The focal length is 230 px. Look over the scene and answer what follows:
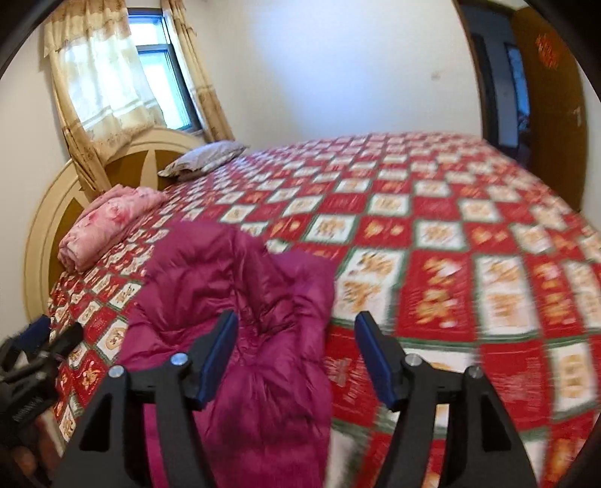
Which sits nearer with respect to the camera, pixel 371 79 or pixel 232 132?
pixel 371 79

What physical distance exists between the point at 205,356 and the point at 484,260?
35.1 centimetres

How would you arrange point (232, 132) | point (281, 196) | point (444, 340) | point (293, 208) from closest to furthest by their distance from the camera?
point (444, 340) → point (293, 208) → point (281, 196) → point (232, 132)

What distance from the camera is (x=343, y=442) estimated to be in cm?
14.1

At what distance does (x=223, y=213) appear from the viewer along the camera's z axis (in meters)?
0.64

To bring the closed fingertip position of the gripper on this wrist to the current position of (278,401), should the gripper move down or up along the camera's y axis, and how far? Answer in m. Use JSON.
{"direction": "down", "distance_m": 0.053}

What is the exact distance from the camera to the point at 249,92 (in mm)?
1923

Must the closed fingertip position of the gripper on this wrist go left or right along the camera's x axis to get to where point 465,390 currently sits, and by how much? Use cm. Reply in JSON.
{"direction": "right", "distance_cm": 5.5}

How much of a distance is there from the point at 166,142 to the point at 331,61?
1.61 metres

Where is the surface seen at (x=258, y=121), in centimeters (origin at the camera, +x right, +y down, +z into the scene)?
(-37.0, -142.6, 211.9)

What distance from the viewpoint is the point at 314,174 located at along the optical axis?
70.6cm

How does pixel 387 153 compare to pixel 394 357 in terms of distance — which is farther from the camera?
pixel 387 153

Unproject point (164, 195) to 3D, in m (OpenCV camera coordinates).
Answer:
(-0.652, -0.306, 1.007)

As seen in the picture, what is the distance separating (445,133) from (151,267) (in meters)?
1.39

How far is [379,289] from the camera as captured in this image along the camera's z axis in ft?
0.89

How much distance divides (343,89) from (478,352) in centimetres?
226.9

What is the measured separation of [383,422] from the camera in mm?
145

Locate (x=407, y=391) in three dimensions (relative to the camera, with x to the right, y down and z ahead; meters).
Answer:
(0.036, 0.043, 0.058)

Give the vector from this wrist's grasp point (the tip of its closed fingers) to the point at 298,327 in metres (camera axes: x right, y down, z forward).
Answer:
(0.003, 0.022, 0.054)

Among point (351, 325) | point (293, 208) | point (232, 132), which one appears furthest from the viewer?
point (232, 132)

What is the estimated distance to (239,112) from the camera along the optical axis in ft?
6.79

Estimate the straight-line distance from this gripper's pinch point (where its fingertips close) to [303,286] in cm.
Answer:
9.6

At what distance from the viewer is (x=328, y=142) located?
1196 millimetres

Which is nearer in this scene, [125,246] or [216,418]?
[216,418]

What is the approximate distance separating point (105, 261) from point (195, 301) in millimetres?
704

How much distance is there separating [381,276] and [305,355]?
0.577ft

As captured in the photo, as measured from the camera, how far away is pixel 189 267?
0.23 meters
